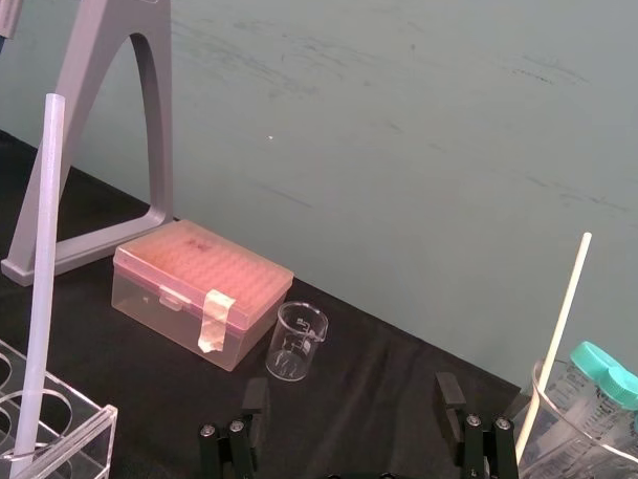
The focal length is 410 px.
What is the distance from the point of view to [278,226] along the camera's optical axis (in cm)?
75.8

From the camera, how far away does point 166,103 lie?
0.363m

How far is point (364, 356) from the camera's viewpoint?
1.204 ft

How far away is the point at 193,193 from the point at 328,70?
345mm

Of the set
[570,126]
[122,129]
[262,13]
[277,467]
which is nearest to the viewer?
[277,467]

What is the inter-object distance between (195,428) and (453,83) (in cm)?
54.9

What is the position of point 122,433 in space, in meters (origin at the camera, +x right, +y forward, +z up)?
(-0.115, 0.240, -0.113)

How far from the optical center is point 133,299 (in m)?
0.311

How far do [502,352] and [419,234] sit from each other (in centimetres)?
24.8

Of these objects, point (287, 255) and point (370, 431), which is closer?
point (370, 431)

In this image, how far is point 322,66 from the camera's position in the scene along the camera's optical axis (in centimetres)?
64.3

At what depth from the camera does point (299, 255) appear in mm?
763

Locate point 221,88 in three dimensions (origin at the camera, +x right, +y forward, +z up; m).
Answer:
(-0.166, 0.709, 0.258)

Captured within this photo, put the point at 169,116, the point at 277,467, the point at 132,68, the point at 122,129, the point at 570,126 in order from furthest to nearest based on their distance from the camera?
the point at 122,129 → the point at 132,68 → the point at 570,126 → the point at 169,116 → the point at 277,467

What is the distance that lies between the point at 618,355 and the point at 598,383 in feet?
1.578

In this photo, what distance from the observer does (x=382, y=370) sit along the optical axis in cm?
35.8

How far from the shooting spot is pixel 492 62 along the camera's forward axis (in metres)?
0.564

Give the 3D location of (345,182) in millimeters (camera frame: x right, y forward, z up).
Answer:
(44, 689, 94)

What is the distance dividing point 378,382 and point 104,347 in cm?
21.3

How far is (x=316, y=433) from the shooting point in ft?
0.923

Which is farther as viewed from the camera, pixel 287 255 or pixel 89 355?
pixel 287 255

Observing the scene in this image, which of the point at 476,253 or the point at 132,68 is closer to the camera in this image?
the point at 476,253

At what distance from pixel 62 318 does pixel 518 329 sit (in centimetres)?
63.6
